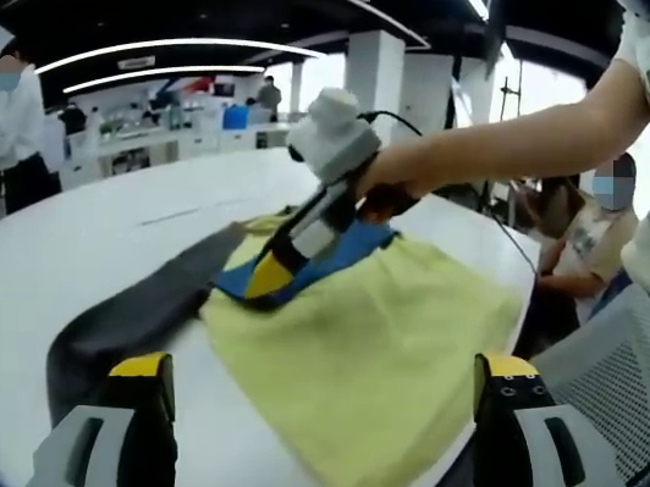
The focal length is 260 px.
Work out how far the point at (203,87) is from the camera's viewpoint.
1) 4782mm
2) 2537mm
-> 1
I'd like the distance from the camera to the point at (189,440).
1) 518mm
2) 259mm
3) 130mm
4) 65mm
-> 3
Distance from the garment located at (373,364) to the point at (133,352)?
1) 144mm
2) 62mm
3) 95mm
4) 220mm
-> 4
The point at (170,93) — depth?
1) 3080mm
2) 4363mm
3) 2174mm
4) 6180mm
-> 2
Need depth of the garment located at (373,364) from the camera.
1) 413mm
2) 211mm
3) 807mm
4) 1577mm
-> 2
